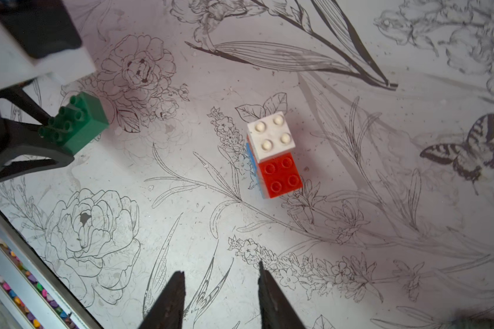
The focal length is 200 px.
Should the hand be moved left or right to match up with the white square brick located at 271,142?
right
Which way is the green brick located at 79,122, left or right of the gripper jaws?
left
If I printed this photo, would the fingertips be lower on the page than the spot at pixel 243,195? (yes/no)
yes
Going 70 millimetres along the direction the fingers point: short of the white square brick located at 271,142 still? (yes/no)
yes
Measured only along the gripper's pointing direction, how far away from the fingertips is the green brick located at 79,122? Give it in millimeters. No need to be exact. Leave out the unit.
120
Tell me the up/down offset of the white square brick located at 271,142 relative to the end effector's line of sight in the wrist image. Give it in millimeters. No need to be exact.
32 up
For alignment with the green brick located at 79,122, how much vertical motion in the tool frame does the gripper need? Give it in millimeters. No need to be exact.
42 up
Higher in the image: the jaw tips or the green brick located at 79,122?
the green brick located at 79,122
